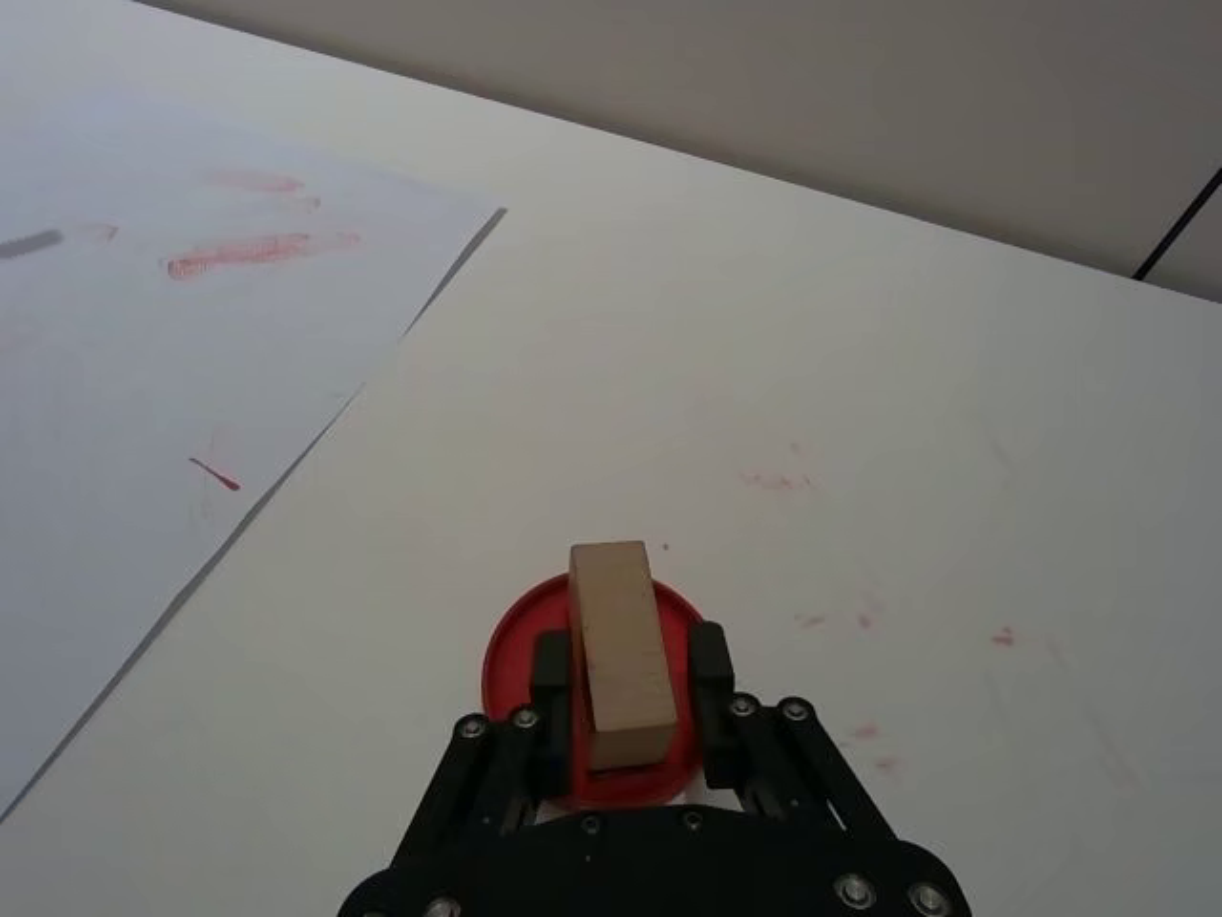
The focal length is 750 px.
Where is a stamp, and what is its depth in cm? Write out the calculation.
Position in the image: (615, 595)
Edges: (583, 658), (662, 649)
Size in pixels = √((662 − 583)² + (658 − 649)²) = 80 px
Real size ≈ 1.7 cm
Depth = focal length × real size ÷ size in pixels = 750 × 1.7 ÷ 80 = 15.9 cm
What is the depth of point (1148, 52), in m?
0.284
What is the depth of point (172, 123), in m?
0.345
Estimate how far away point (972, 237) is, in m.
0.352
